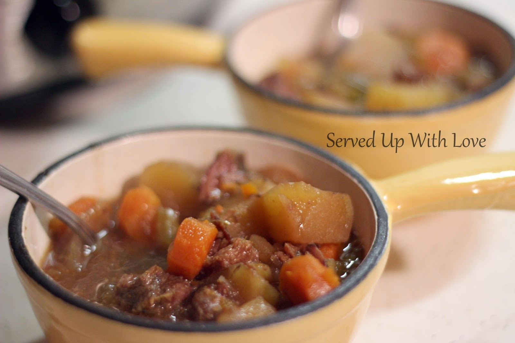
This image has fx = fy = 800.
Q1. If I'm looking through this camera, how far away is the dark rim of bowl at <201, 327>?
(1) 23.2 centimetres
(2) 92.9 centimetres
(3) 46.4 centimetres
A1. (1) 23.2 centimetres

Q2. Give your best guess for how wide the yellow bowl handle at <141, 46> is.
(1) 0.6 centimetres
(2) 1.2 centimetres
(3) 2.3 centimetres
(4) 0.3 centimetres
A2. (3) 2.3 centimetres

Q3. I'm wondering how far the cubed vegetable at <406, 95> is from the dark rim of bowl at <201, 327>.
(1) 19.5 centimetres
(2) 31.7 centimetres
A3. (1) 19.5 centimetres

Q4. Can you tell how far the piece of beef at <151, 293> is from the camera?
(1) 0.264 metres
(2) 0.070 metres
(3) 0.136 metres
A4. (1) 0.264 metres

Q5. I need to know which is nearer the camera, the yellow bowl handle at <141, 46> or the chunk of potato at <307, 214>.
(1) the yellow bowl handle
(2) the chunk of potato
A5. (2) the chunk of potato

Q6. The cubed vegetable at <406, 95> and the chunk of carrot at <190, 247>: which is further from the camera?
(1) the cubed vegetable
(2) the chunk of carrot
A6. (1) the cubed vegetable

